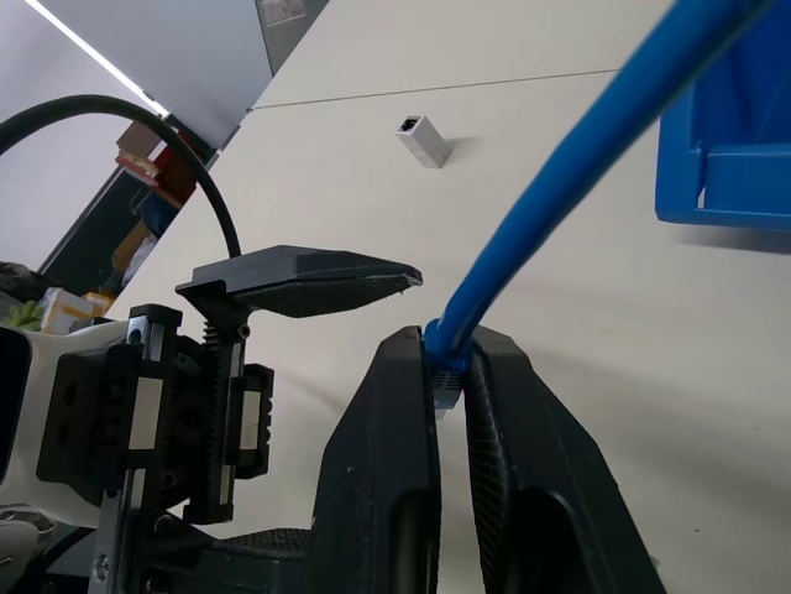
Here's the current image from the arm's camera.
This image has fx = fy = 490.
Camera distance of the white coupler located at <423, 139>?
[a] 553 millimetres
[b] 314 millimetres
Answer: b
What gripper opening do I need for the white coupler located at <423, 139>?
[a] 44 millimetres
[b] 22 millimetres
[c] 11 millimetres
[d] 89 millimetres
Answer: b
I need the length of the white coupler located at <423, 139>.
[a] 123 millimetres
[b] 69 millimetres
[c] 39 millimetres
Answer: c
